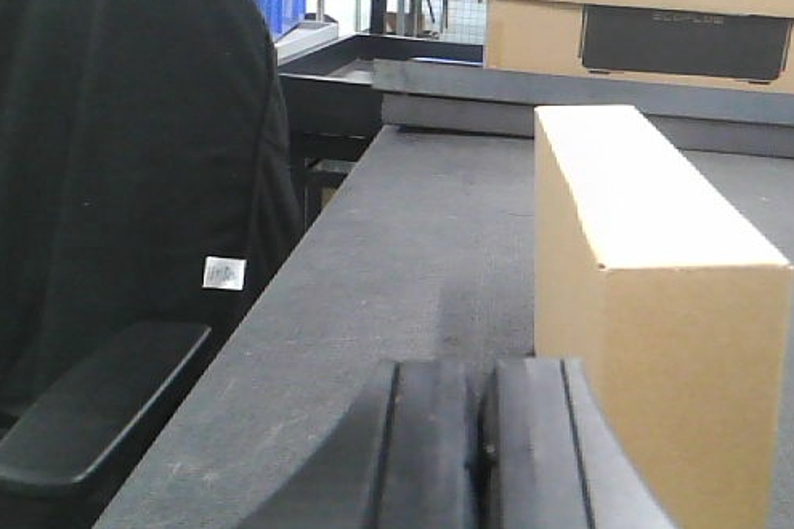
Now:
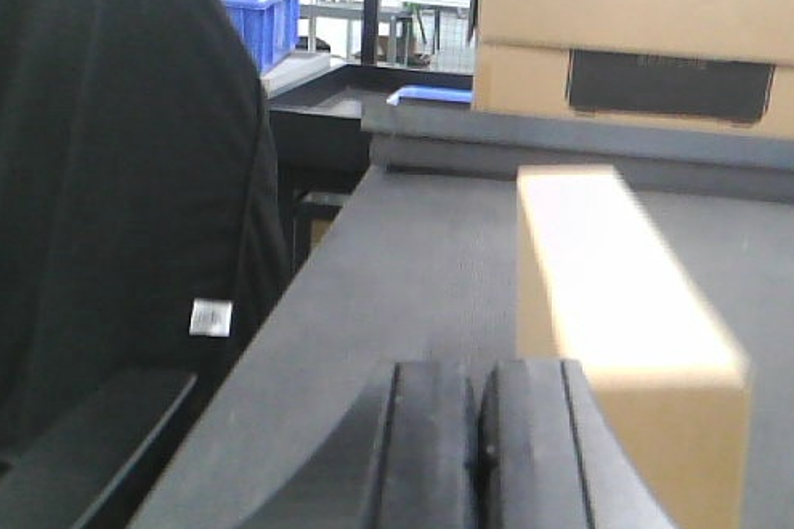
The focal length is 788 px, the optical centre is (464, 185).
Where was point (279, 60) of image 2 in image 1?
[288, 30]
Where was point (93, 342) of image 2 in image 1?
[106, 298]
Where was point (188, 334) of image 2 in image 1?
[201, 287]
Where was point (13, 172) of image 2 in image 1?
[23, 129]
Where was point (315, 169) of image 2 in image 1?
[325, 137]
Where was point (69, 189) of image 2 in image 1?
[80, 145]
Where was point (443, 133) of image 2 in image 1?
[455, 92]
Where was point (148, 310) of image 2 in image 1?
[160, 266]
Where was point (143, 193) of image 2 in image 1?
[154, 148]
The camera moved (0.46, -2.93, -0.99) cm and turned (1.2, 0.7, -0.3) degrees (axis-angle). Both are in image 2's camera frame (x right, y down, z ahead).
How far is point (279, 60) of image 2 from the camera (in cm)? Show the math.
Match in image 1: (288, 30)
Lens distortion: small
Corrected for the turn = (288, 30) rotated by (-1.2, -0.7, 0.3) degrees = (279, 46)
Shift in y = 46 - 60 = -14 px
Pixels from centre = 46 - 185 = -139 px
Depth = (focal length · move down - pixels from centre · move ahead) / shift = (788 · (-2.93) - (-139) · (-0.99)) / (-14) = (-2308.84 - 137.61) / (-14) = -2446.45 / (-14) = 174.7 cm
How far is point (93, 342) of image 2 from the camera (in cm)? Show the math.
Match in image 1: (106, 298)
Lens distortion: small
Corrected for the turn = (106, 298) rotated by (-1.2, -0.7, 0.3) degrees = (93, 314)
Shift in y = 314 - 342 = -28 px
Pixels from centre = 314 - 185 = 129 px
Depth = (focal length · move down - pixels from centre · move ahead) / shift = (788 · (-2.93) - 129 · (-0.99)) / (-28) = (-2308.84 - (-127.71)) / (-28) = -2181.13 / (-28) = 77.9 cm
